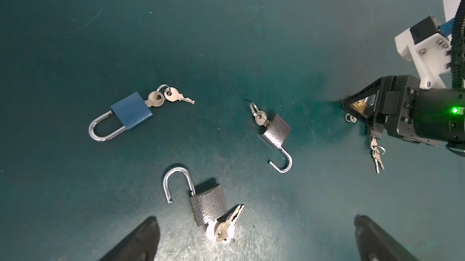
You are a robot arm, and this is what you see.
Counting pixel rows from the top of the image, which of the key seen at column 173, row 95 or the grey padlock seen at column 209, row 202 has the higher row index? The grey padlock
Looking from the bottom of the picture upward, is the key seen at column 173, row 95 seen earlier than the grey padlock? No
